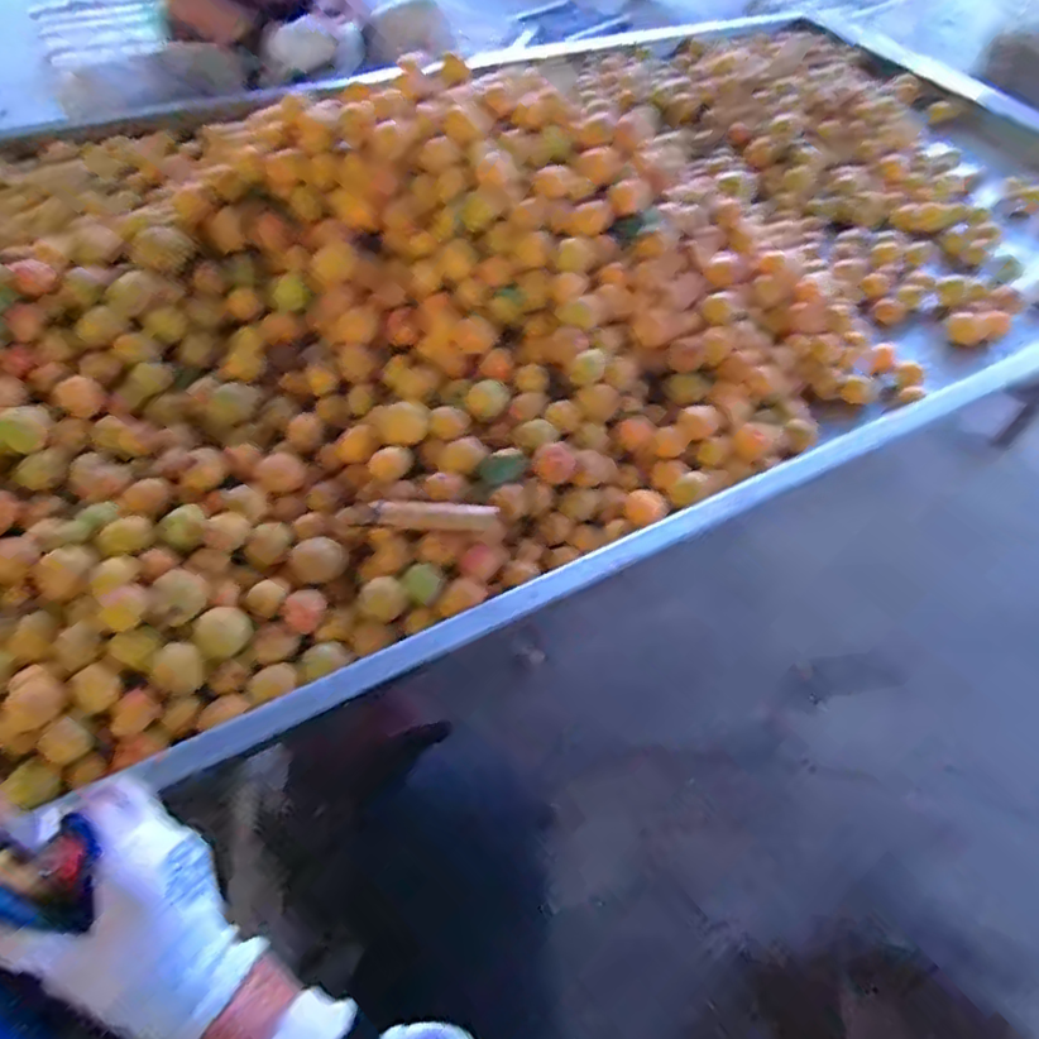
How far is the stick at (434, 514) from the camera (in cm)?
64.8
